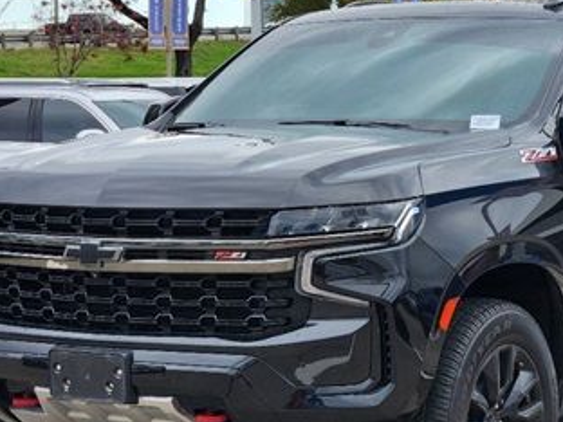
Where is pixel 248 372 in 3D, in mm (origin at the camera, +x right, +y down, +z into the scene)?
(-105, 509, 6084)

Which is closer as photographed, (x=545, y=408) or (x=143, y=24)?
(x=545, y=408)

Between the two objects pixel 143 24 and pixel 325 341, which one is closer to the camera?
pixel 325 341

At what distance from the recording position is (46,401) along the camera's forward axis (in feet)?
21.3

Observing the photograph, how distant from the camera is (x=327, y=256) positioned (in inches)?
241

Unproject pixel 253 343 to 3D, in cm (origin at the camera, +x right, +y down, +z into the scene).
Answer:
(-9, 42, 612)

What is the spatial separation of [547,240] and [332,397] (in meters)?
1.13

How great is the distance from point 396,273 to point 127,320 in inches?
36.4

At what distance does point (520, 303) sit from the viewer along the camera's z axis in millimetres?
7005

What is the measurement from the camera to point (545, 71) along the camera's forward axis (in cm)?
726

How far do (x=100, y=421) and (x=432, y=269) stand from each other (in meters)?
1.22

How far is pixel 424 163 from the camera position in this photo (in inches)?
253

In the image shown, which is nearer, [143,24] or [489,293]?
[489,293]

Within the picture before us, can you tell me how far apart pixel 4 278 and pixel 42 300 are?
0.21 m

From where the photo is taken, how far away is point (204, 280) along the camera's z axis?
6.23 meters

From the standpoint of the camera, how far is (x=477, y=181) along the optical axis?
6536mm

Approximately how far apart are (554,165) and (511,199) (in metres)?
0.37

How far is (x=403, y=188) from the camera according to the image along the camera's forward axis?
20.5 feet

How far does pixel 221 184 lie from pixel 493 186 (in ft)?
3.21

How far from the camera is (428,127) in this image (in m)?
7.05

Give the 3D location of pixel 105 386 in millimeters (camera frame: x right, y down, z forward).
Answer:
(-571, 572, 6302)
